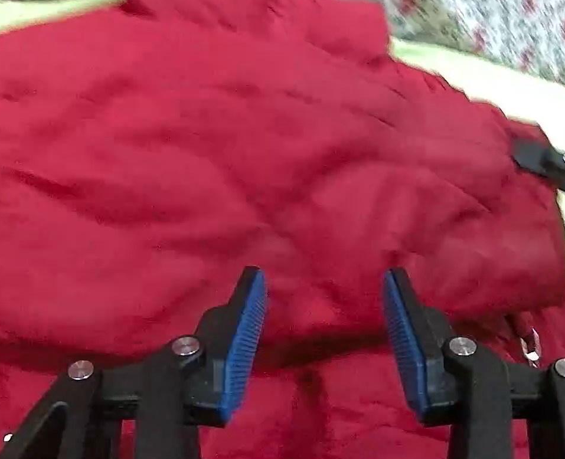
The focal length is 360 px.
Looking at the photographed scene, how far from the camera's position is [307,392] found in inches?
6.75

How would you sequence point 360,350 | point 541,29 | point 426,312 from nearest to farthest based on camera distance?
point 426,312 < point 360,350 < point 541,29

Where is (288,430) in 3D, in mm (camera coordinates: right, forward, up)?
(0, 158, -98)

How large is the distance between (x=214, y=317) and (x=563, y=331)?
0.26 metres

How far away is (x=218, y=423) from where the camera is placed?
0.07 meters

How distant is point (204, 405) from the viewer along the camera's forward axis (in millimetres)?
68

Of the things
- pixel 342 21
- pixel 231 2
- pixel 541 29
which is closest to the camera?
pixel 231 2

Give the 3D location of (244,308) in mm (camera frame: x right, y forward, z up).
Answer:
(-11, 96, -21)

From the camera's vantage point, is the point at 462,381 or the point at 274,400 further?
the point at 274,400

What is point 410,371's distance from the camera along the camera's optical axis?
3.04 inches

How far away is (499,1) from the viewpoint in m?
0.40

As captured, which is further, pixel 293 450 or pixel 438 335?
pixel 293 450

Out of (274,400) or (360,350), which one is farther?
(360,350)

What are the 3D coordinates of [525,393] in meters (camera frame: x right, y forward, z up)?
(0.052, 0.062, -0.039)

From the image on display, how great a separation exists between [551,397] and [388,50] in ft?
1.14

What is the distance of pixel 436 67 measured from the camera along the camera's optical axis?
406 mm

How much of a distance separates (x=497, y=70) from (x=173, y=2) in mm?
488

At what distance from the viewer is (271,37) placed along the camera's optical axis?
26.6cm

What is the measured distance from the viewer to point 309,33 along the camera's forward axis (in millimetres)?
275

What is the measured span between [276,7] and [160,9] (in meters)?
0.10

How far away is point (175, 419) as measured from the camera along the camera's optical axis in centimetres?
6.0

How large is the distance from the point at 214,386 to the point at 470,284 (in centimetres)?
13.9
